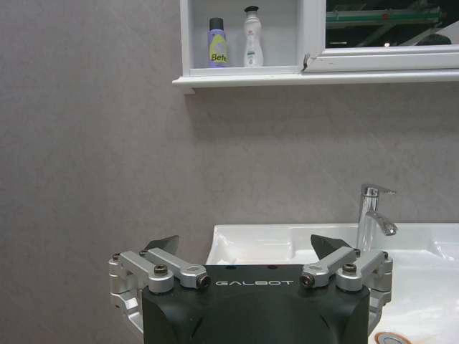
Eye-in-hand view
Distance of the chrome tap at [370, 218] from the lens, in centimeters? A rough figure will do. Around 68 cm.
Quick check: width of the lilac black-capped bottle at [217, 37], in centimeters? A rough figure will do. Close to 4 cm.
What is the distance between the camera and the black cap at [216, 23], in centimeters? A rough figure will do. I'd estimate 66 cm.
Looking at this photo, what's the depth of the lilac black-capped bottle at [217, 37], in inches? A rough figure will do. Approximately 26 in.
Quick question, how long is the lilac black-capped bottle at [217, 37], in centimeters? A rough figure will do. My estimate is 12 cm.
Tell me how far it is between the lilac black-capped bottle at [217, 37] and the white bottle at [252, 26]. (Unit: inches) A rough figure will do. It comes to 3 in.
